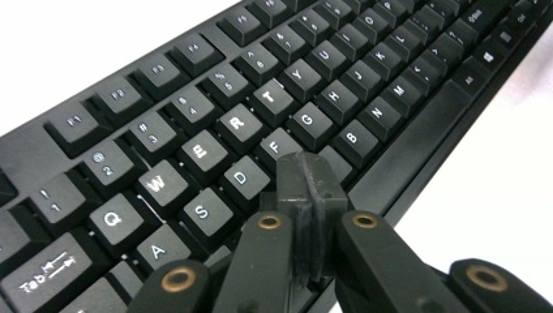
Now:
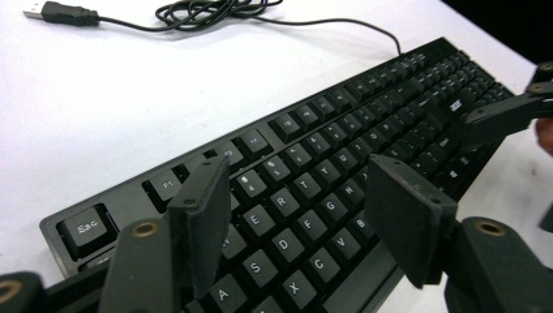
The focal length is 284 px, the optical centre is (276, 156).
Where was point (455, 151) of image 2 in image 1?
[491, 27]
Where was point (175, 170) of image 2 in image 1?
[88, 102]
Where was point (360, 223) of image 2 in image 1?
[352, 138]
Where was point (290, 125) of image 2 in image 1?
[245, 21]
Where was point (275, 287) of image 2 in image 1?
[234, 234]
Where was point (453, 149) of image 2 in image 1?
[487, 24]
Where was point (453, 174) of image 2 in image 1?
[488, 57]
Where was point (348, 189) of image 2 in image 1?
[333, 95]
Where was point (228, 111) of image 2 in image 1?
[173, 22]
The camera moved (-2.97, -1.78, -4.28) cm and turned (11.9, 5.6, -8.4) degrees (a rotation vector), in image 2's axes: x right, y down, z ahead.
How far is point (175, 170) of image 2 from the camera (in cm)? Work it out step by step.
Same point in image 1: (88, 102)
Lens distortion: small
With the camera's turn undone = (88, 102) rotated by (-11.9, -5.6, 8.4) degrees = (58, 130)
Parallax in x = 58 - 175 = -117 px
Pixels from centre = 58 - 276 = -218 px
Depth = (focal length * move right - pixels from centre * move ahead) / parallax = (284 * (-2.97) - (-218) * (-4.28)) / (-117) = (-843.48 - 933.04) / (-117) = -1776.52 / (-117) = 15.2 cm
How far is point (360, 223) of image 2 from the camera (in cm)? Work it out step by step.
Same point in image 1: (352, 138)
Lens distortion: small
With the camera's turn undone = (352, 138) rotated by (-11.9, -5.6, 8.4) degrees = (321, 206)
Parallax in x = 321 - 360 = -39 px
Pixels from centre = 321 - 276 = 45 px
Depth = (focal length * move right - pixels from centre * move ahead) / parallax = (284 * (-2.97) - 45 * (-4.28)) / (-39) = (-843.48 - (-192.6)) / (-39) = -650.88 / (-39) = 16.7 cm
